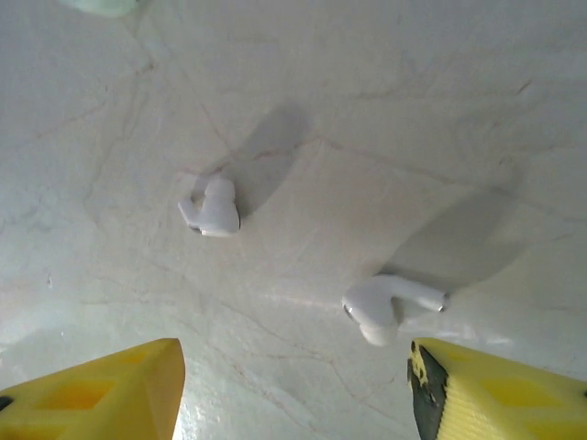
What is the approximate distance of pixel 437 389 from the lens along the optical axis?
0.076m

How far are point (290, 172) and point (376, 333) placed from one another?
0.066m

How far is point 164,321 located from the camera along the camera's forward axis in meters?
0.183

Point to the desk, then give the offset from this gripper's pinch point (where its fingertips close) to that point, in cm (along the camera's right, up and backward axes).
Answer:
(413, 110), offset (3.6, 6.9, -1.6)

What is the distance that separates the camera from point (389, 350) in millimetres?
129

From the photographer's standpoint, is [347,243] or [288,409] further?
[288,409]

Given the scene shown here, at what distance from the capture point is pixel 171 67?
0.148 meters

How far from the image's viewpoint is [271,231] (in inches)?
5.59

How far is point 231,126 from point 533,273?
113mm

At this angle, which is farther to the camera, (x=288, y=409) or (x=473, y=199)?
(x=288, y=409)

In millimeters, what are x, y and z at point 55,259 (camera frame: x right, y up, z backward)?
(-143, -24, -219)

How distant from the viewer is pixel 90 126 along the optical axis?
0.587 ft

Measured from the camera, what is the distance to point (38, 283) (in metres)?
0.235

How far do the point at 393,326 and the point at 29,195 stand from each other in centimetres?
22.2

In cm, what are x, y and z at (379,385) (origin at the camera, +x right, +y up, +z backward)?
(3.4, -6.1, -13.4)

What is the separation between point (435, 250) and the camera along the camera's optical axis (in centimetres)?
11.5

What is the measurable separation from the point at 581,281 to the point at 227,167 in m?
0.122

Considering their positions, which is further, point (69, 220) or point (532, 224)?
point (69, 220)
